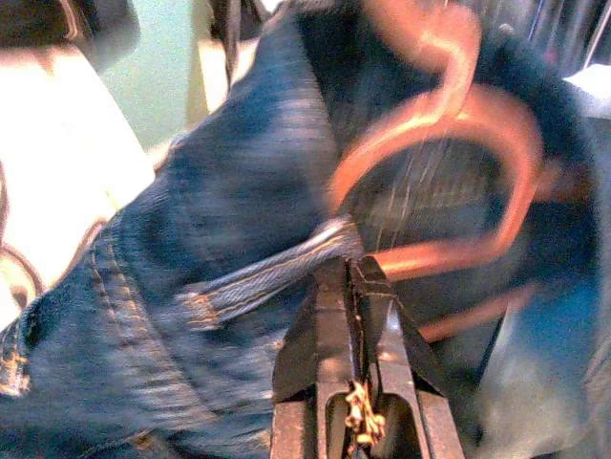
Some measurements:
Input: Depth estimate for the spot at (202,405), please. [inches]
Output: Around 5.5 inches.
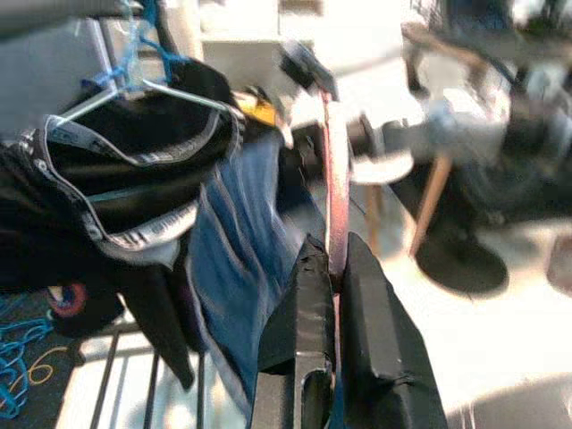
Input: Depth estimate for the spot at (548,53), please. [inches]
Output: Around 34.7 inches.
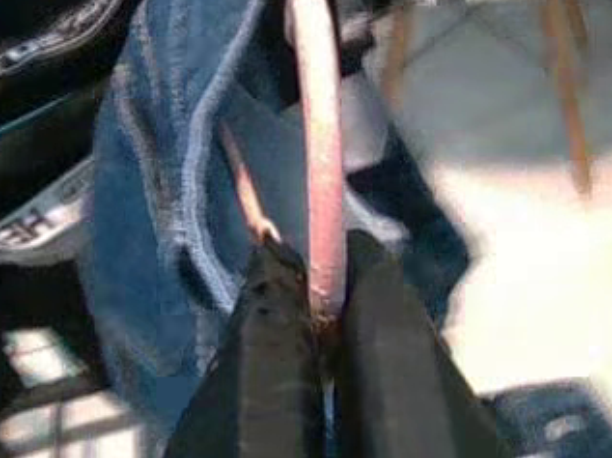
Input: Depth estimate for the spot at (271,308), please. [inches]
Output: Around 3.3 inches.
